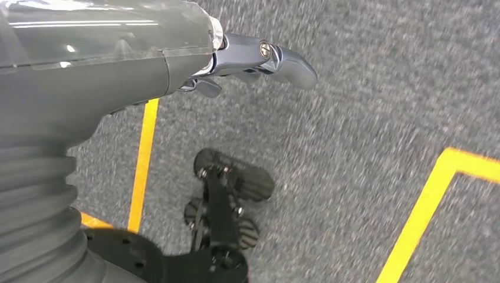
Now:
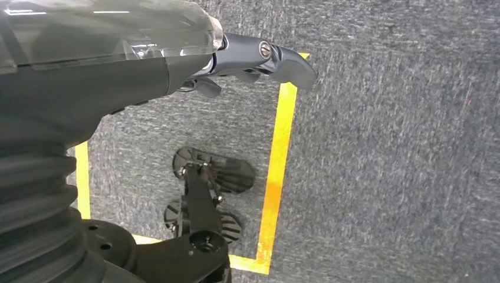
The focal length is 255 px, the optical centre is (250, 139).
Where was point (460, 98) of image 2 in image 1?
out of view
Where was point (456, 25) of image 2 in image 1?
out of view
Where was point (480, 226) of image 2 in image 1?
out of view
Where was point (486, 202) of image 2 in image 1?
out of view
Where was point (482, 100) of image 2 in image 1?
out of view
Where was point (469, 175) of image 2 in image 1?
out of view
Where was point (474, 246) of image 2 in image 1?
out of view
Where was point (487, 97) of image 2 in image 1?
out of view
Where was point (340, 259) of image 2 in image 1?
out of view
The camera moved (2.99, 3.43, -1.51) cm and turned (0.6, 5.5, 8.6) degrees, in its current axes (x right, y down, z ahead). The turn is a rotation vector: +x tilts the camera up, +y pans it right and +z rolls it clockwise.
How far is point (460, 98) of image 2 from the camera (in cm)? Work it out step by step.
Same point in image 1: out of view, so can't triangulate
Depth by eye ≈ 22.0 cm
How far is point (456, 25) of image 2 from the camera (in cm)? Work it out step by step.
Same point in image 1: out of view, so can't triangulate
Depth by eye ≈ 20.8 cm
